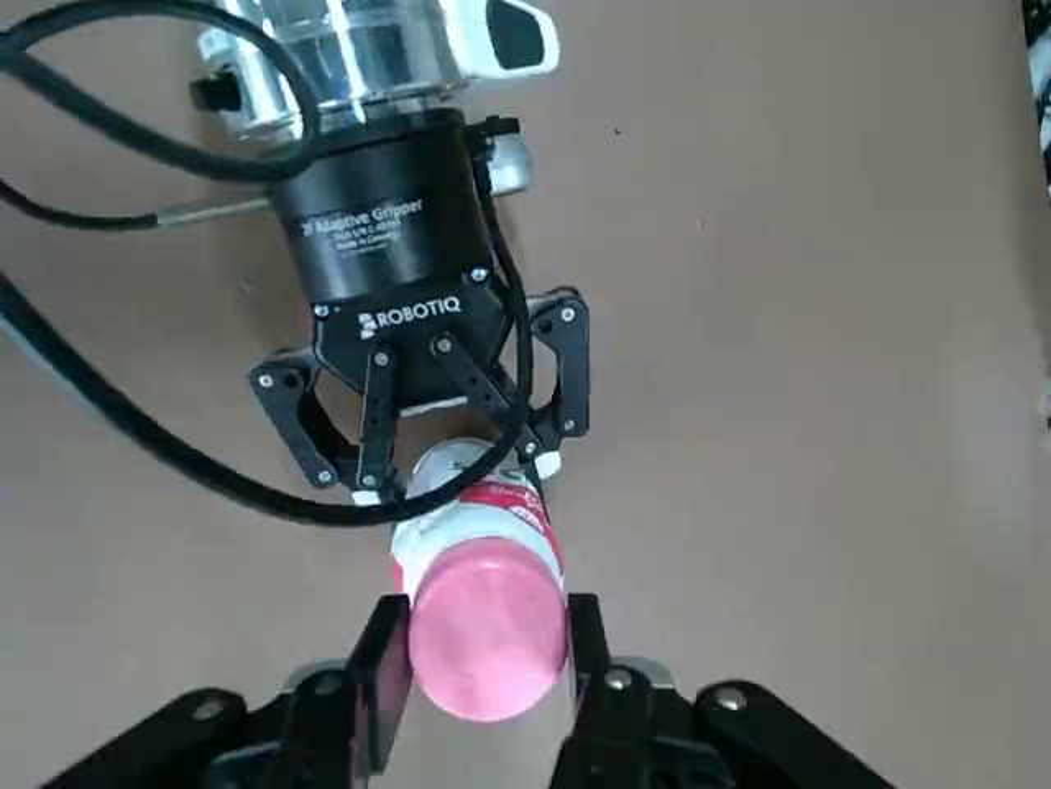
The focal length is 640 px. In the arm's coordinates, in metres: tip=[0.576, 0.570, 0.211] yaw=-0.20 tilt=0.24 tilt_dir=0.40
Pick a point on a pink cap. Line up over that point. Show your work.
Pink cap: at (486, 630)
Spot straight below the gripper: (491, 616)
Gap right in the image ≈ -0.001 m
Gap up in the image ≈ -0.004 m
Image right, in the arm's axes = (cos(yaw), sin(yaw)) = (cos(-0.20), sin(-0.20)) = (0.980, -0.199)
Image up, in the arm's axes = (-sin(yaw), cos(yaw)) = (0.199, 0.980)
Move = gap right × image right + gap up × image up = -0.001 × (0.980, -0.199) + (-0.004) × (0.199, 0.980) = (-0.002, -0.004) m
New position = tip + move = (0.576, 0.570) + (-0.002, -0.004) = (0.574, 0.566) m
Distance to move = √((-0.002)² + (-0.004)²) = 0.004 m
Lined up before moving (within 0.02 m)? 0.004 < 0.02, so yes
